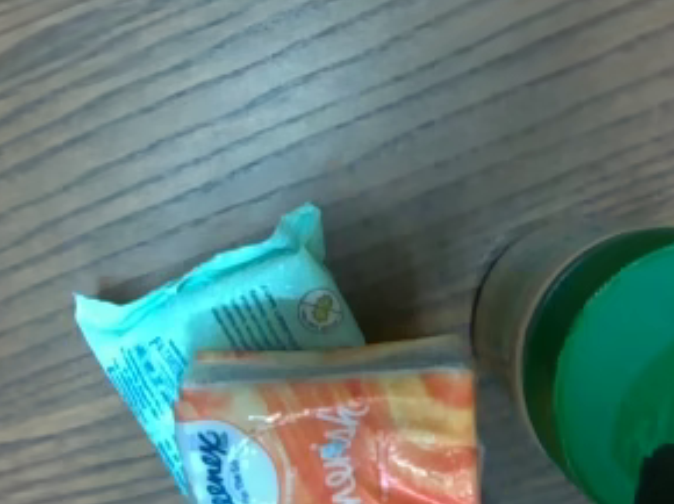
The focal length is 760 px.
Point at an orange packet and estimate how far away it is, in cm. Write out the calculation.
Position in the image: (324, 435)
Edges: (185, 461), (475, 441)
Size in pixels = √((475 - 185)² + (461 - 441)²) = 291 px
True size ≈ 7.3 cm
Distance from the camera = focal length · true size / size in pixels = 760 · 7.3 / 291 = 19.1 cm
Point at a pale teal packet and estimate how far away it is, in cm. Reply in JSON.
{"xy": [256, 300], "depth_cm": 20.8}
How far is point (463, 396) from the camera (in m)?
0.18
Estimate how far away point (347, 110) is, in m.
0.24
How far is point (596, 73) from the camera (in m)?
0.23
